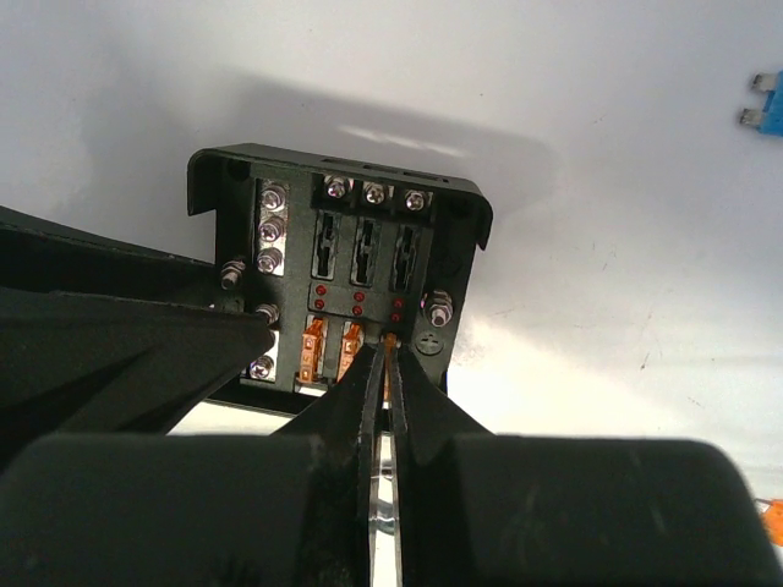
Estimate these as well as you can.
<question>Would moving the gripper 2 centimetres in its pointing direction leave it still before the blue fuse @ column 751, row 116?
a: No b: Yes</question>
<answer>b</answer>
<question>Should the hand be moved left or right to match up with the blue fuse @ column 751, row 116?
a: left b: right</question>
<answer>b</answer>
